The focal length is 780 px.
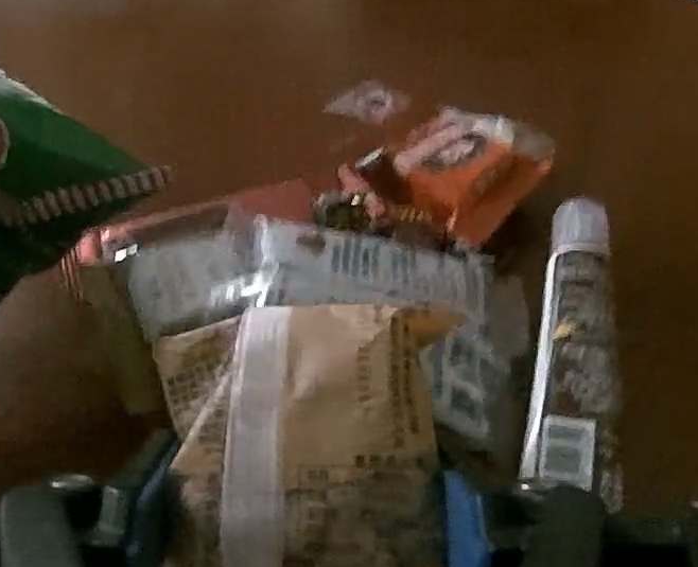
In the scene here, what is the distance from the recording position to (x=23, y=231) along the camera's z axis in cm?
18.9

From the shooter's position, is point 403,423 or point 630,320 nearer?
point 403,423

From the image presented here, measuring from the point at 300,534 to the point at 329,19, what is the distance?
36.8 centimetres

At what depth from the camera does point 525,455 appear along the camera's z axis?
0.694ft

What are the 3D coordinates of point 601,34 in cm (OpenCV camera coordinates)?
(14.4, -13.8, 41.4)

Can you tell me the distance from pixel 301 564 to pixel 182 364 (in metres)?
0.041

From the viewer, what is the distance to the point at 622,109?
1.167ft

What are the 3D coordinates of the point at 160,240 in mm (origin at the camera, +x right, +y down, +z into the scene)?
(-61, -14, 252)

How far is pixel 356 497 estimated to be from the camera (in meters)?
0.114

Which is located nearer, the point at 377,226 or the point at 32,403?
the point at 32,403

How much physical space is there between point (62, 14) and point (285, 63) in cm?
17.5

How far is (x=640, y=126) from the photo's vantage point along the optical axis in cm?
34.6

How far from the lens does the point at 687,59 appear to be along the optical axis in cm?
39.5

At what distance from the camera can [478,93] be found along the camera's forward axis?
36.7 cm

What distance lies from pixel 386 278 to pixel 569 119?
16.0 centimetres

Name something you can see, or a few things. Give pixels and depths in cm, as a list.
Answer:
- orange pack (471, 166): 28.5 cm
- long tube (577, 336): 22.7 cm

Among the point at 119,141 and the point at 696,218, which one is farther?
the point at 119,141

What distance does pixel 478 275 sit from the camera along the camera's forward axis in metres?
0.260
